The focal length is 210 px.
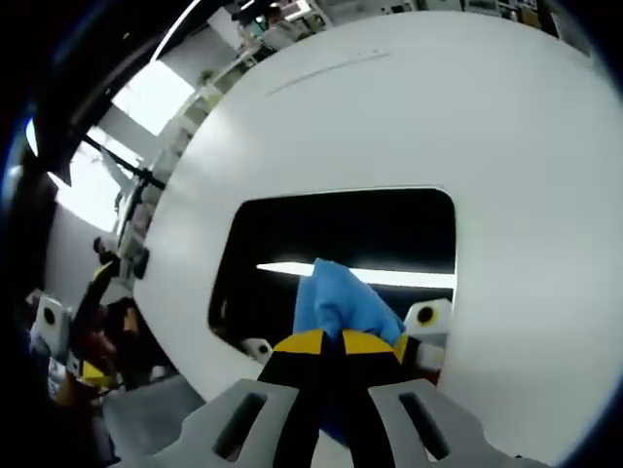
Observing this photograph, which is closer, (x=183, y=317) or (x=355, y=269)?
(x=355, y=269)

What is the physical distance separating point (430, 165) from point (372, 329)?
0.134 meters

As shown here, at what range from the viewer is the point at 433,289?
112 millimetres

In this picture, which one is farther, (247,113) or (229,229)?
(247,113)

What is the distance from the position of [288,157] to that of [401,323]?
21.6 centimetres

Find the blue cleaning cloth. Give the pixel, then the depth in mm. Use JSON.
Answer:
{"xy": [339, 304], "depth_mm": 114}

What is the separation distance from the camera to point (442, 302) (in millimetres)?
106

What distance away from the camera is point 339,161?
0.194 m

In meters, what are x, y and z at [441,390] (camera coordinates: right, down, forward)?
(0.076, 0.096, 0.087)

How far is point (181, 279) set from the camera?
0.271 m

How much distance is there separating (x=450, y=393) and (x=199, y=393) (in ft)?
0.924

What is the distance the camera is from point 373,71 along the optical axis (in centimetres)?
23.8

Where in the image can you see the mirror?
[331,244]

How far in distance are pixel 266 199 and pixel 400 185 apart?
14.1 cm

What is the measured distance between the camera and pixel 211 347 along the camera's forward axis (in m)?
0.189

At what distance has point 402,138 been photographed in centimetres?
16.8

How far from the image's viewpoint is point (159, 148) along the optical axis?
3048 millimetres

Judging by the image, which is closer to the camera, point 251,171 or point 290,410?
point 290,410

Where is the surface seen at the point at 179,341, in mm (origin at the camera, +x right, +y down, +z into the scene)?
(-216, 156, 227)
